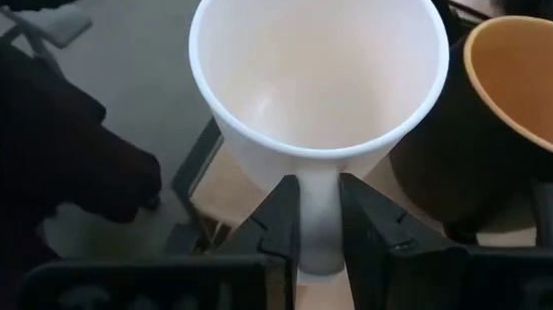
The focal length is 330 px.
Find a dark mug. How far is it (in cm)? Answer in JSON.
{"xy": [505, 140], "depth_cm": 14.0}
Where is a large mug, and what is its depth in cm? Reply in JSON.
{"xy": [318, 41], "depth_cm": 14.7}
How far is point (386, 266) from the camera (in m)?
0.07
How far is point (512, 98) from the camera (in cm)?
19.1
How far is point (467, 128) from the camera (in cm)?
15.1
